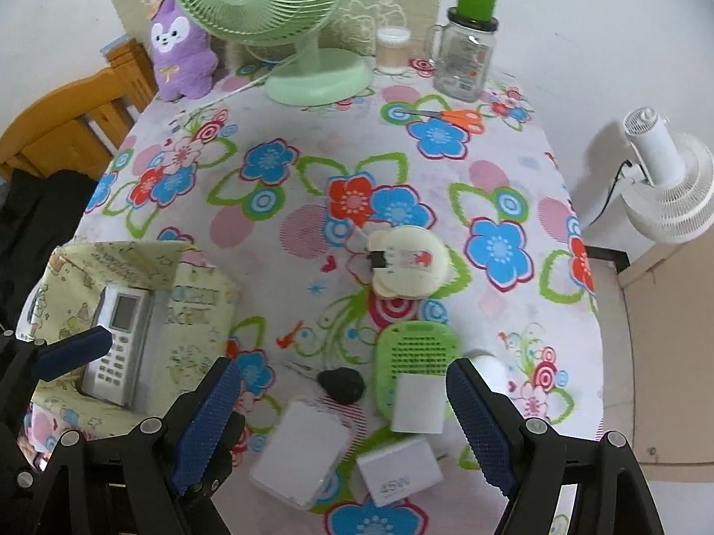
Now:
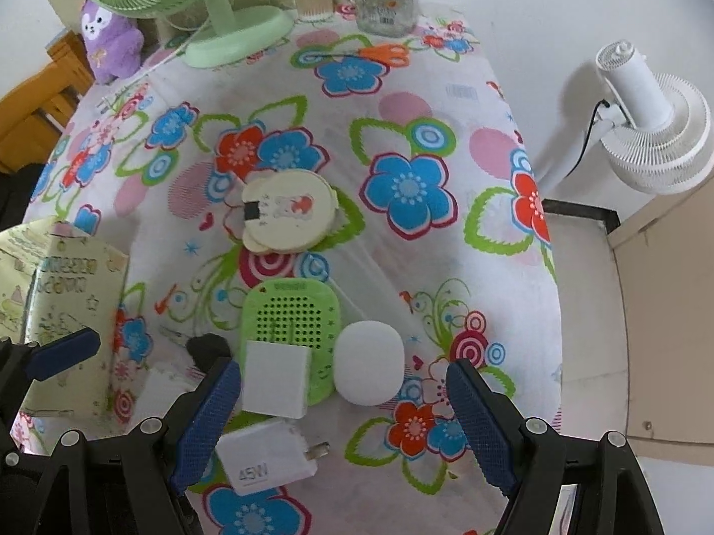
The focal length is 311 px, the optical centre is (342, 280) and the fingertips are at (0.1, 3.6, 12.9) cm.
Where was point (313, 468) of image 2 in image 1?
[440, 476]
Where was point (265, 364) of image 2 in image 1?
[411, 392]
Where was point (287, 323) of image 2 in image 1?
[418, 358]
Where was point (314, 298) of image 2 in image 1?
[440, 338]
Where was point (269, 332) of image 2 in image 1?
[403, 366]
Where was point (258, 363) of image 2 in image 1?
[406, 391]
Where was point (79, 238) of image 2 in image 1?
[208, 268]
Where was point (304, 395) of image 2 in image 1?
[443, 415]
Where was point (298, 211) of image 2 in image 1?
[421, 264]
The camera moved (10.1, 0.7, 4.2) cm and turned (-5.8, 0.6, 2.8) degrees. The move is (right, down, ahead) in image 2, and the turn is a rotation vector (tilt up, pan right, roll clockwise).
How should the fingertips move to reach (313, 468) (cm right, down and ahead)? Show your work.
In image 1: (440, 476)
Lens distortion: too large to triangulate
Depth: about 17.3 cm
Right of the camera: about -1.8 cm
Down from the camera: about 12.1 cm
From the fingertips = (right, down, depth) - fingertips = (-1.8, 12.1, 17.3) - (0.1, 3.6, 12.9) = (-1.9, 8.5, 4.4) cm
Is that point where the fingertips would close? no
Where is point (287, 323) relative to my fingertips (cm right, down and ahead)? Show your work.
In image 1: (418, 358)
Lens distortion: small
Corrected for the turn = (418, 358) rotated by (5.8, -0.6, -2.8) degrees = (416, 322)
Parallax in x = 416 - 287 = 129 px
Pixels from centre = 416 - 342 = 74 px
Depth = (focal length * move right - pixels from centre * move ahead) / parallax = (311 * 10.1 - 74 * 4.2) / 129 = (3141.1 - 310.8) / 129 = 2830.3 / 129 = 21.9 cm
Right of the camera = (x - centre x) * depth / focal length = (287 - 342) * 21.9 / 311 = -3.9 cm
Down from the camera = (y - centre y) * depth / focal length = (323 - 280) * 21.9 / 311 = 3.0 cm
From the fingertips = (right, down, depth) - fingertips = (-3.9, 3.0, 21.9) - (0.1, 3.6, 12.9) = (-4.0, -0.6, 9.0) cm
Is that point where the fingertips would close? no
